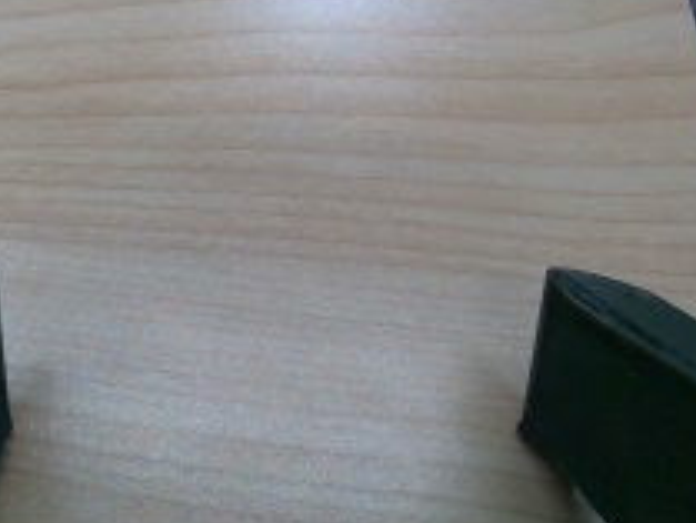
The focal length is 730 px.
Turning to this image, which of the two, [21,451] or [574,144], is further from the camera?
[574,144]

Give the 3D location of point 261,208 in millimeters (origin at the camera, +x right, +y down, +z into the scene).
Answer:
(-15, -9, 120)

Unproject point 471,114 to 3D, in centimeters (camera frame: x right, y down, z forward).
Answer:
(2.1, -2.6, 13.7)

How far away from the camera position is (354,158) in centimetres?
12.8

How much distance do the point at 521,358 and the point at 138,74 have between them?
0.270ft

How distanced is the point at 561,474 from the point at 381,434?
0.025 meters

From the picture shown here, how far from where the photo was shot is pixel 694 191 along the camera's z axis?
0.443ft

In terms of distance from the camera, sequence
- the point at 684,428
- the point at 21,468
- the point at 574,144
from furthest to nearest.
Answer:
the point at 574,144 > the point at 21,468 > the point at 684,428

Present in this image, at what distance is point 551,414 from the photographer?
0.311ft

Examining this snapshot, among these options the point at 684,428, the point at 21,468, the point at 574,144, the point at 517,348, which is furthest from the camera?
the point at 574,144

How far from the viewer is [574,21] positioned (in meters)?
0.153

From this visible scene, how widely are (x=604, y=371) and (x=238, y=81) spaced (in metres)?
0.083

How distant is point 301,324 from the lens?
0.111 metres

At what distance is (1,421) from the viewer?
0.304ft

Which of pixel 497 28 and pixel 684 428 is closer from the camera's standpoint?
pixel 684 428

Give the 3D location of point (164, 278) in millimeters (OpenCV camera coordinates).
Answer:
(-29, 3, 111)

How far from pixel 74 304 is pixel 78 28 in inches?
2.38

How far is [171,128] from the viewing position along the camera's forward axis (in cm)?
12.6

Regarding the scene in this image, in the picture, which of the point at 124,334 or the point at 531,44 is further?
the point at 531,44

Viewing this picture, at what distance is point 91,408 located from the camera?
0.324 feet

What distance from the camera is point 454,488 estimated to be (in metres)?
0.103

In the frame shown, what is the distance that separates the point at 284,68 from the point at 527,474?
8.1 cm

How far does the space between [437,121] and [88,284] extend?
0.224ft
